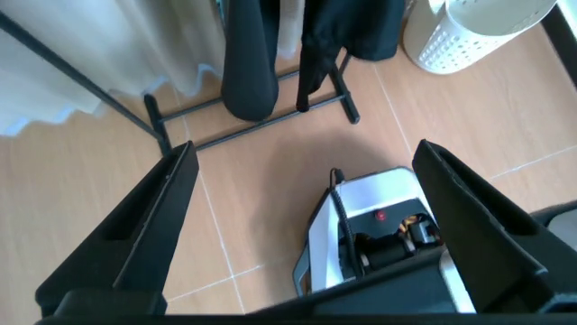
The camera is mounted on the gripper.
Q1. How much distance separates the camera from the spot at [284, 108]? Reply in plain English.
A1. In this image, the depth of the spot at [284, 108] is roughly 4.0 ft.

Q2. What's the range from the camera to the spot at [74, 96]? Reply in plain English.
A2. Relative to the camera, the spot at [74, 96] sits at a depth of 3.6 ft.

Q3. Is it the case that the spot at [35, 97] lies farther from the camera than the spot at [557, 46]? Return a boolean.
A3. False

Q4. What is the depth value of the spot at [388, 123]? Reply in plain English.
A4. The spot at [388, 123] appears at a camera distance of 4.0 ft.

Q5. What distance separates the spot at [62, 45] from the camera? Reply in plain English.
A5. The distance from the camera to the spot at [62, 45] comes out to 2.7 ft.

